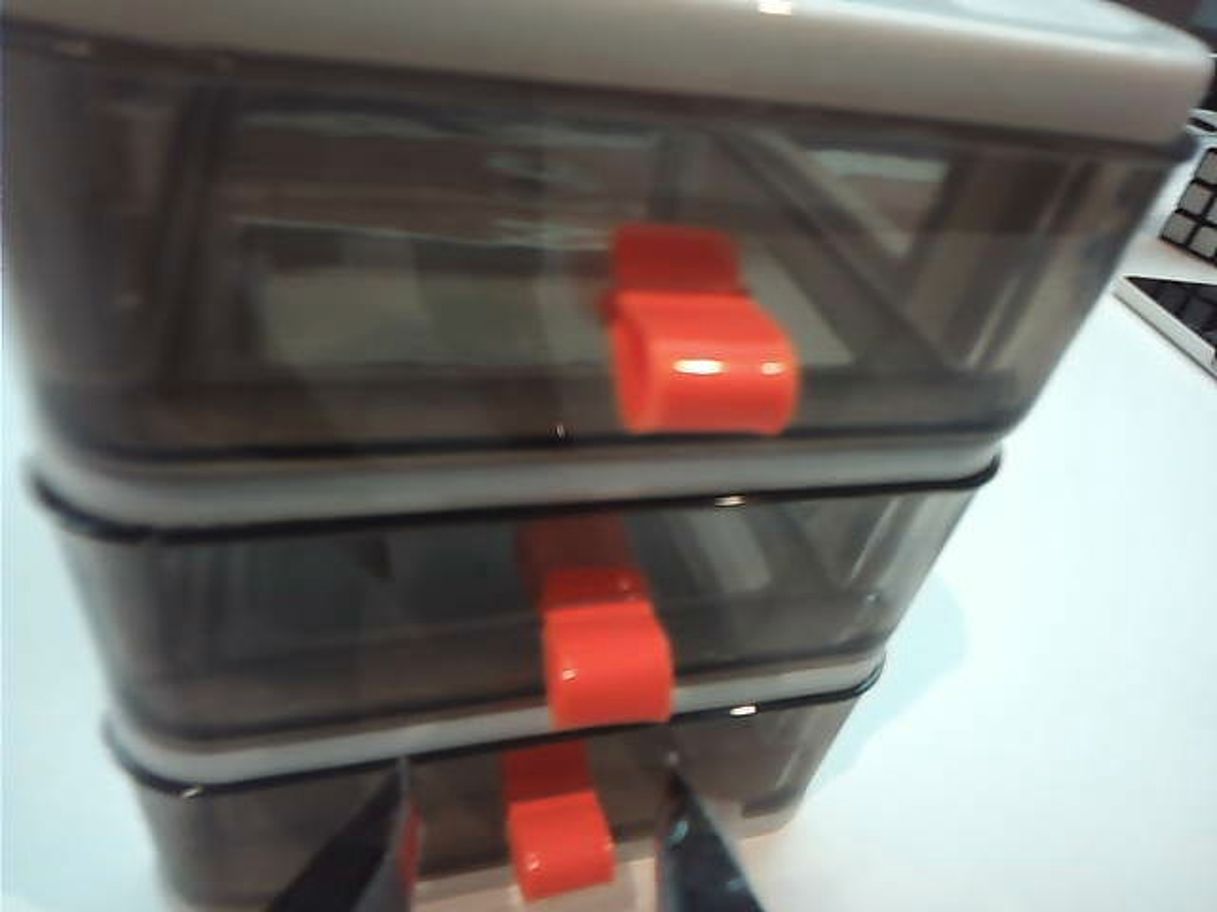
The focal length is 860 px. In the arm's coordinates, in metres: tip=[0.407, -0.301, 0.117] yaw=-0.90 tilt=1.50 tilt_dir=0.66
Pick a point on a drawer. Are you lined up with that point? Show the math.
Drawer: at (571, 437)
Where the gripper would land if lowered straight down: below the image
Gap right in the image ≈ -0.002 m
Gap up in the image ≈ 0.032 m
Image right, in the arm's axes = (cos(yaw), sin(yaw)) = (cos(-0.90), sin(-0.90)) = (0.622, -0.783)
Image up, in the arm's axes = (-sin(yaw), cos(yaw)) = (0.783, 0.622)
Move = gap right × image right + gap up × image up = -0.002 × (0.622, -0.783) + 0.032 × (0.783, 0.622) = (0.024, 0.021) m
Target = tip + move = (0.407, -0.301) + (0.024, 0.021) = (0.431, -0.280) m
Length of the move = √(0.024² + 0.021²) = 0.032 m
Lined up (within 0.02 m)? 0.032 ≥ 0.02, so no
